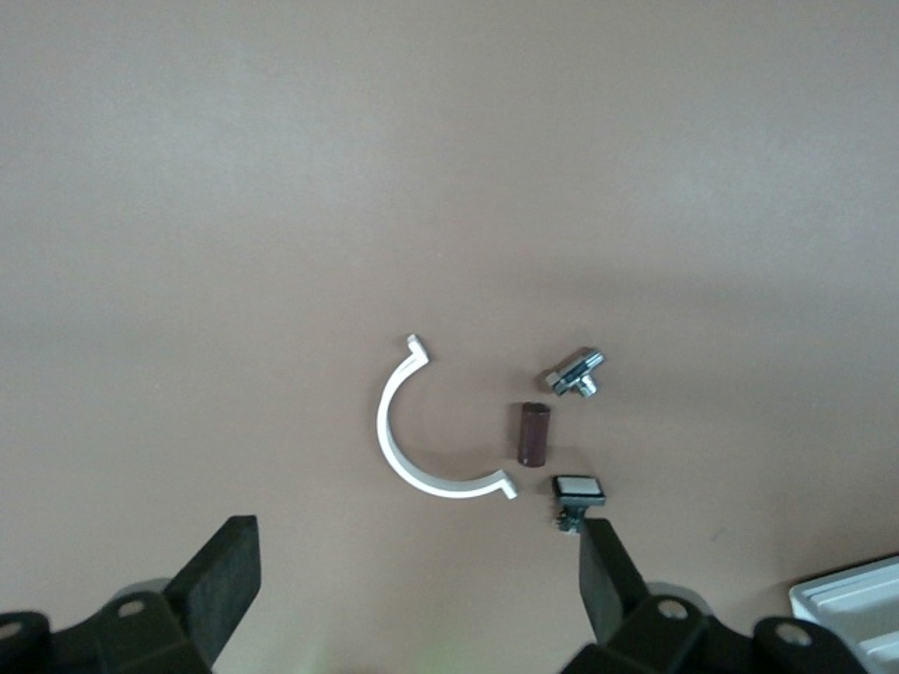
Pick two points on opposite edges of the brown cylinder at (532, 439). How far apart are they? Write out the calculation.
Physical size: about 6.5 cm
Edges: (530, 467), (536, 404)
Size in pixels = sqrt((536 - 530)^2 + (467 - 404)^2) = 63 px
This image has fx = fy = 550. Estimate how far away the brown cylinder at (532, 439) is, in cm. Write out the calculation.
Depth = focal length * physical size / size in pixels = 550 * 6.5 / 63 = 56.7 cm
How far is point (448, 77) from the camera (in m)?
0.484
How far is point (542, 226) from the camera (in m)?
0.519
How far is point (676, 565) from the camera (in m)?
0.617
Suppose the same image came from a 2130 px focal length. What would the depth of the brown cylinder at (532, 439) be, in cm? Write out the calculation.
Depth = focal length * physical size / size in pixels = 2130 * 6.5 / 63 = 219.8 cm
